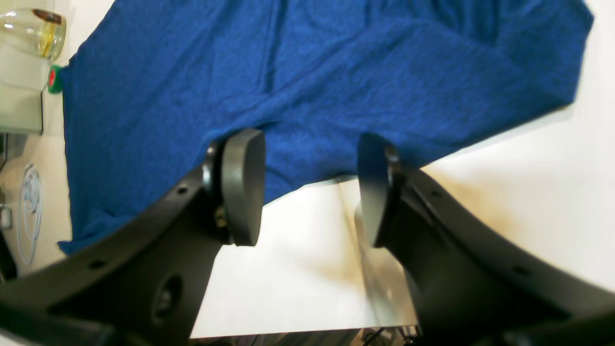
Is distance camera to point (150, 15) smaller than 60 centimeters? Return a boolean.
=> true
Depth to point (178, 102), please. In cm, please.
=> 31.6
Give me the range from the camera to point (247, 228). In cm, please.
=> 9.1
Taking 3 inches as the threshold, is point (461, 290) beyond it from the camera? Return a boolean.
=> false
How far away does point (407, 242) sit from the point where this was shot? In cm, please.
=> 8.3
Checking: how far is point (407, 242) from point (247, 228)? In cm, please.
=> 5.3
